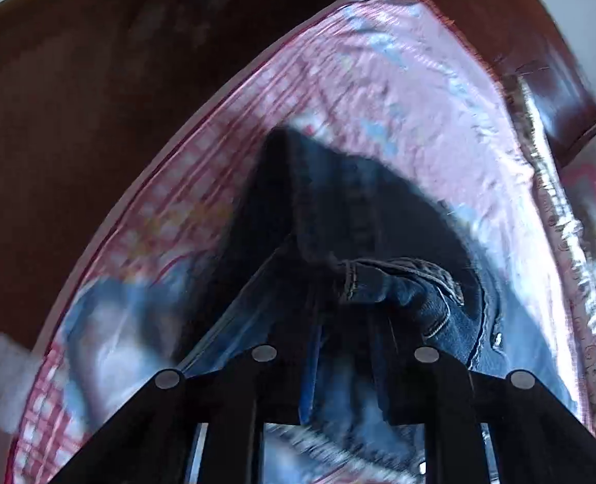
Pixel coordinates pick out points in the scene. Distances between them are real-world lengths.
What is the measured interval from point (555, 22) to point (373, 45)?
5.388 feet

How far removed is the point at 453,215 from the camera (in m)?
0.403

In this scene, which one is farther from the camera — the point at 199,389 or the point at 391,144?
the point at 391,144

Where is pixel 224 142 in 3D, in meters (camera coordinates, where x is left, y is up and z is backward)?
(0.050, 0.065, -0.199)

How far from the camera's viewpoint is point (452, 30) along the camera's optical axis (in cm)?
99.5

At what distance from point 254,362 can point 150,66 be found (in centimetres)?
95.9

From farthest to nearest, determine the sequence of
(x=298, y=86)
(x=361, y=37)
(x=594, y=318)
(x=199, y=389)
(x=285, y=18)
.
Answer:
(x=285, y=18) > (x=594, y=318) > (x=361, y=37) > (x=298, y=86) > (x=199, y=389)

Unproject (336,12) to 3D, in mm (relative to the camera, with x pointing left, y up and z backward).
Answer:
(-56, 403, -451)

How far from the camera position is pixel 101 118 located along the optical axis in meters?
0.640

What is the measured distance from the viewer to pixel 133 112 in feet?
2.289

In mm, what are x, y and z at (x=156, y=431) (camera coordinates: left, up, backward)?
(33, -42, -57)

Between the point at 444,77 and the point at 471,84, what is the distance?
11.69 inches

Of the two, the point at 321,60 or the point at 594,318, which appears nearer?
the point at 321,60

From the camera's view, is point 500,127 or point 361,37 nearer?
point 361,37

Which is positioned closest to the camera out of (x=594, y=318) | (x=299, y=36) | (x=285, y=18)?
(x=299, y=36)

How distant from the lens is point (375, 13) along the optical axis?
0.613 m

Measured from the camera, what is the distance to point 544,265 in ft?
2.236

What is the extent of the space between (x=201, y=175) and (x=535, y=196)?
1.184 metres

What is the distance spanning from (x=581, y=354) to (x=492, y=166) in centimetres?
63.7

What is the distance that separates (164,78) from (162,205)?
828 millimetres

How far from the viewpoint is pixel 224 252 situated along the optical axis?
16.3 centimetres

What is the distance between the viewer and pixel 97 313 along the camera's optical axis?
113mm

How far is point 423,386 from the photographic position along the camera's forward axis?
0.229 ft
